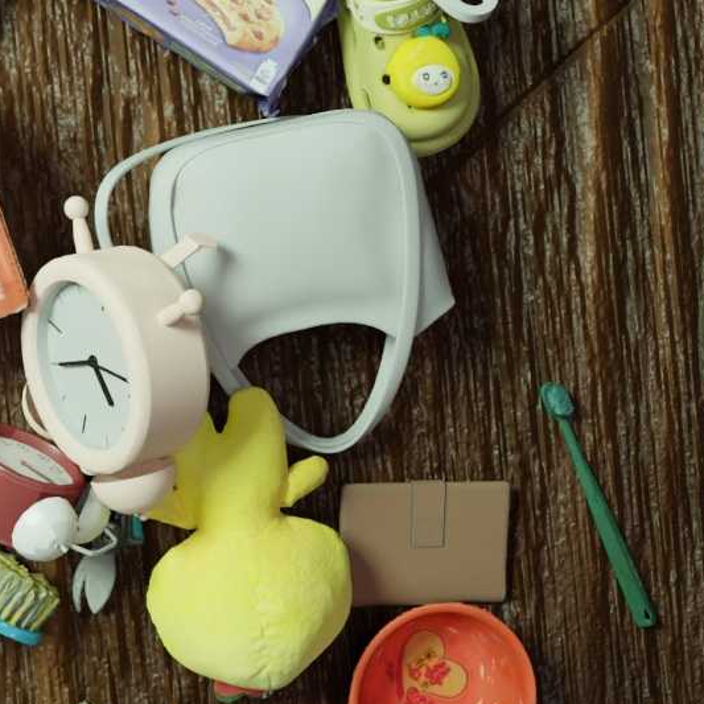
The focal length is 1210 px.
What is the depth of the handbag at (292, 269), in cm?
79.6
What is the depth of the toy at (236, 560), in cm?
77.5
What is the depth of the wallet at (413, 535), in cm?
83.8
